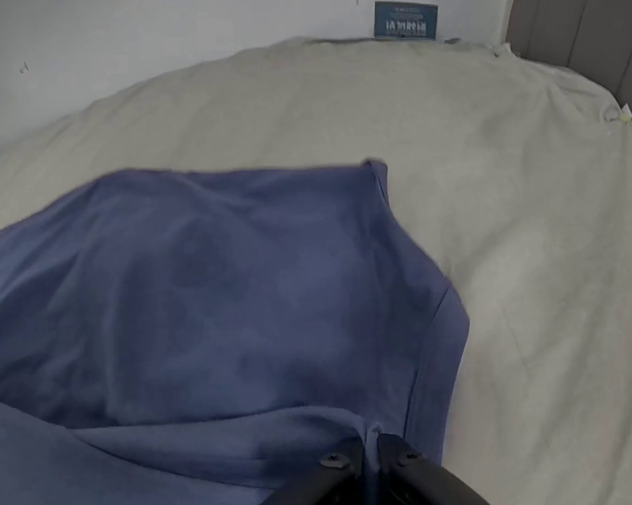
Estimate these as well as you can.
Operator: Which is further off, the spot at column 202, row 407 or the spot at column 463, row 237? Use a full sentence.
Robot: Comparing the spot at column 202, row 407 with the spot at column 463, row 237, the object at greater depth is the spot at column 463, row 237.
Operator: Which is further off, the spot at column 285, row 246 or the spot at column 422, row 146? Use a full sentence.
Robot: Comparing the spot at column 285, row 246 with the spot at column 422, row 146, the object at greater depth is the spot at column 422, row 146.
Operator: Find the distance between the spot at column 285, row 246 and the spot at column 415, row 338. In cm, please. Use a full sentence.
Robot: From the spot at column 285, row 246 to the spot at column 415, row 338 it is 8.7 centimetres.
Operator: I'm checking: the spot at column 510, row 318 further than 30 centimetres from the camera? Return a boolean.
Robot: false
